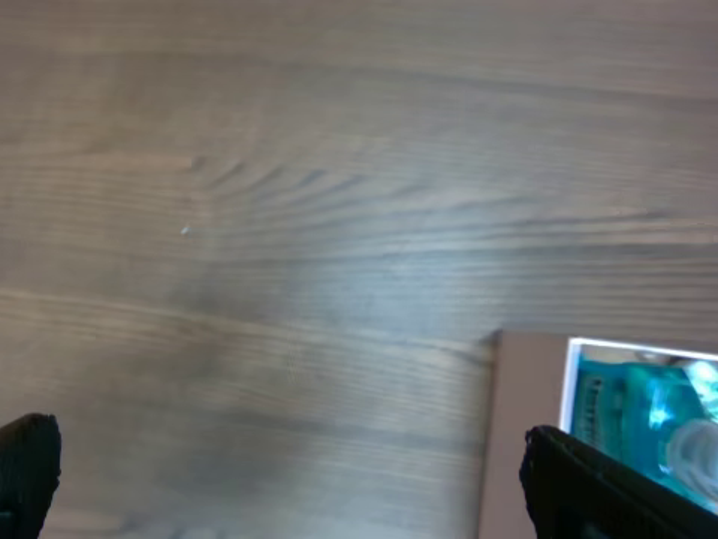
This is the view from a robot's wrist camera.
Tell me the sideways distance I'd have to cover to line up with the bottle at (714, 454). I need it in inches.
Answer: 6.8 in to the right, more or less.
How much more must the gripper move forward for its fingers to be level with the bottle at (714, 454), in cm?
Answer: It's 7.1 cm.
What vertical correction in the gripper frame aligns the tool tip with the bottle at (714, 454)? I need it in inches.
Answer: You'd move 3.1 in down.
